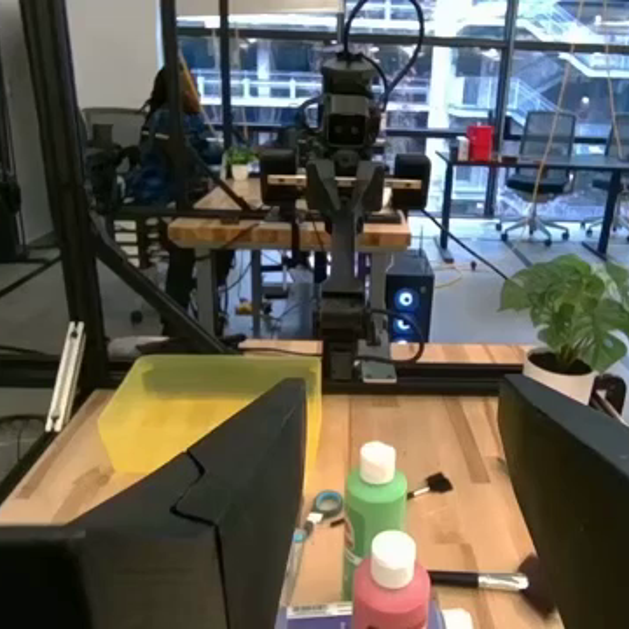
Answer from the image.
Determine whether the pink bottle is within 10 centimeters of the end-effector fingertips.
no
